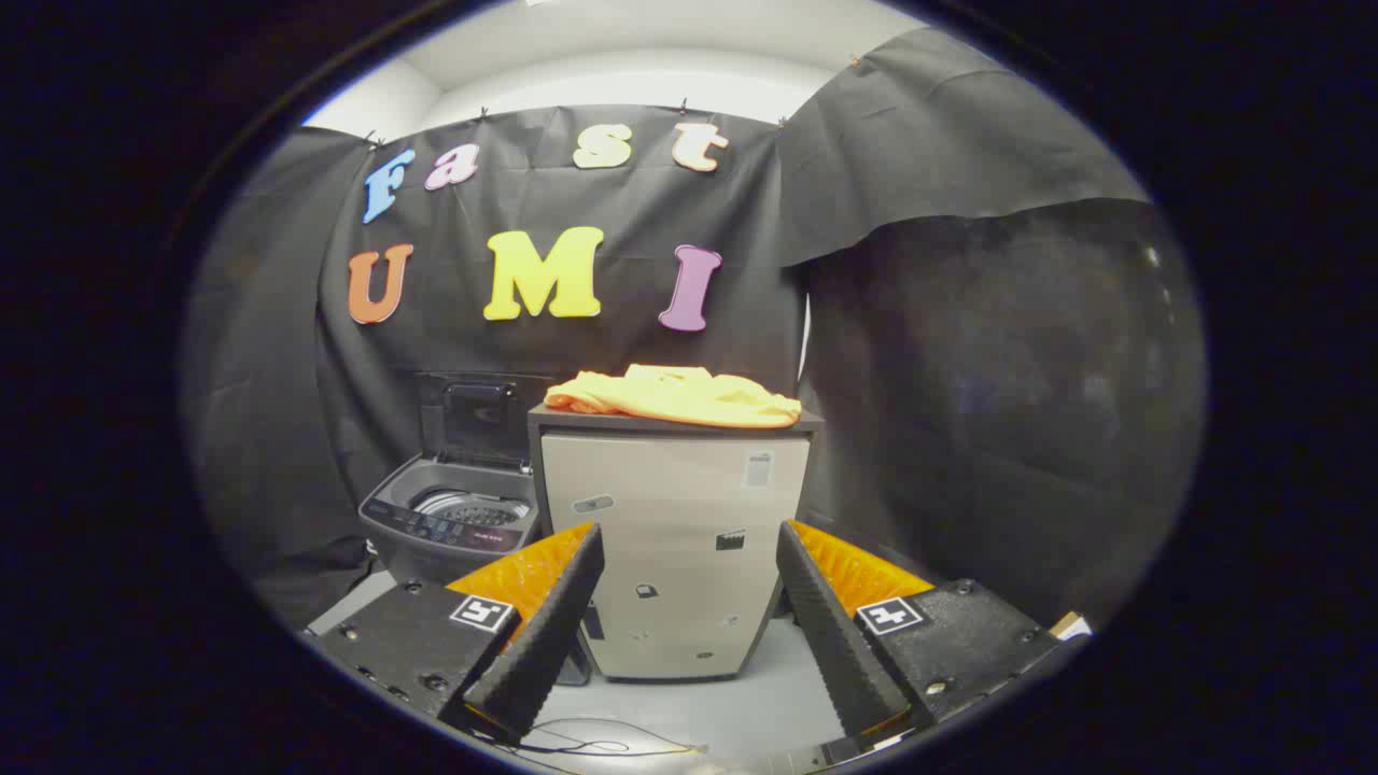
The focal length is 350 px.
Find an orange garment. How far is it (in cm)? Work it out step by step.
Location: (676, 394)
Edge pixels: (566, 382), (799, 405)
Span in the image = √((799 − 566)² + (405 − 382)²) = 234 px
True span ≈ 32.7 cm
Distance = focal length × true span / span in the image = 350 × 32.7 / 234 = 48.9 cm
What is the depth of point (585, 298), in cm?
92.7
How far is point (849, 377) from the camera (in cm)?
82.0
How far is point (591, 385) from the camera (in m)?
0.452
